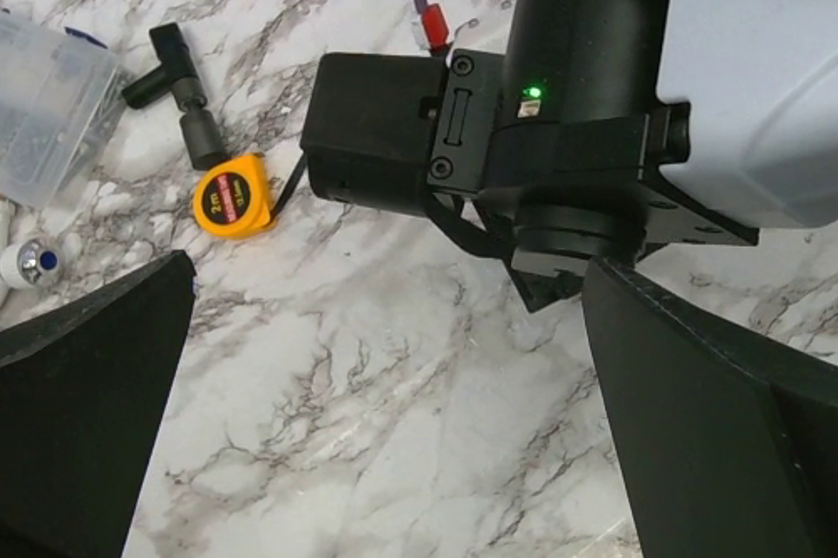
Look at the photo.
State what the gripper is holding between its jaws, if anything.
Nothing

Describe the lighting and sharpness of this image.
The scene is evenly and fairly brightly lit, but the image is slightly soft.

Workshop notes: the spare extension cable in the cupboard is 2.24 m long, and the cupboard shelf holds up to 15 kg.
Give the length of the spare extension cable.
2.24 m

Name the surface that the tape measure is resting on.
A white marble-patterned surface

What distance is the orange tape measure at pixel (x=230, y=198) from the robot's fingertips? Reply in plain English.
Distance from the fingertips to the orange tape measure at pixel (x=230, y=198): 13.9 in.

